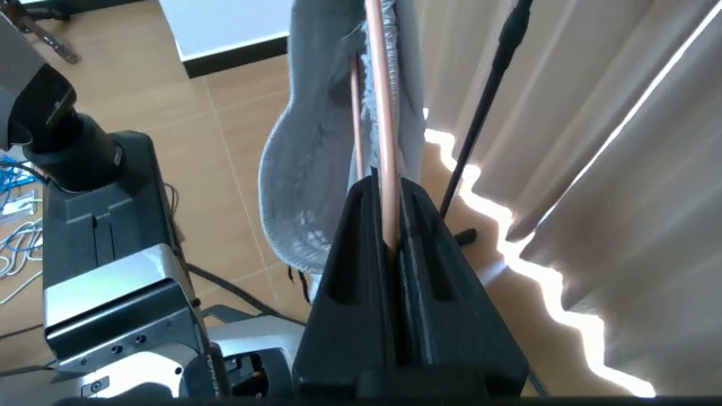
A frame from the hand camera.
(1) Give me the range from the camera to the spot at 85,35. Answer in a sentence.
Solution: The z-distance from the camera to the spot at 85,35 is 1950 mm.
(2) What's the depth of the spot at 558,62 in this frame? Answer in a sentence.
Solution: From the lens, the spot at 558,62 is about 787 mm away.
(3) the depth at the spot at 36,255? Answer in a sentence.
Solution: The estimated depth of the spot at 36,255 from the camera is 1201 mm.
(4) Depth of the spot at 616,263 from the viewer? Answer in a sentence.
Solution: Relative to the camera, the spot at 616,263 sits at a depth of 904 mm.
